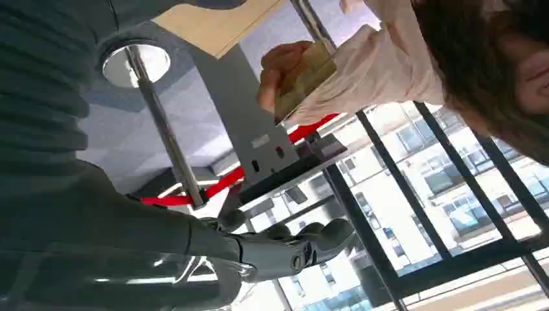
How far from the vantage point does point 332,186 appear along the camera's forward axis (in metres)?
3.289

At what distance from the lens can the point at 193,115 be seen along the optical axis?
2328 mm

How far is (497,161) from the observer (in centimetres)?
256.8

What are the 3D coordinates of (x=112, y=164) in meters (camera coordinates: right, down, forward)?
(-1.488, 0.067, 2.553)

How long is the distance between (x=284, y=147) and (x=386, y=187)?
247.6cm

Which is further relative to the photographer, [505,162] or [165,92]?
[505,162]

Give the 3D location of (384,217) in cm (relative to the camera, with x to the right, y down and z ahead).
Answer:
(120.9, 66.0, 307.8)

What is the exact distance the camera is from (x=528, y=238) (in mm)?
2407

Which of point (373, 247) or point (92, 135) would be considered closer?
point (92, 135)

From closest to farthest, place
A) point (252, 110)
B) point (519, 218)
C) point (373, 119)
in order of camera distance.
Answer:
point (252, 110), point (519, 218), point (373, 119)

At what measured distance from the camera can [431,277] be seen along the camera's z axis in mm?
2738

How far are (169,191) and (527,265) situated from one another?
3574mm

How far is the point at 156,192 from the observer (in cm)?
327.9

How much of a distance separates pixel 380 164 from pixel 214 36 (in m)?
2.936

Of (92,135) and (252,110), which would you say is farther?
(92,135)

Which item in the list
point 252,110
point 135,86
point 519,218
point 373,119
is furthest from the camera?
point 373,119

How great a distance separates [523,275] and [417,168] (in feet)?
4.319

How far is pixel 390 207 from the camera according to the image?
306.8cm

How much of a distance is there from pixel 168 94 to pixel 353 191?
7.469 feet

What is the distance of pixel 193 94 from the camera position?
205.9 cm

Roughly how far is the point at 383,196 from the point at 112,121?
271.4cm

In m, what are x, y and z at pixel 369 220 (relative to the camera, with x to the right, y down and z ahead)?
(1.056, 0.708, 3.136)

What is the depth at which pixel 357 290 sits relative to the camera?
312.9cm
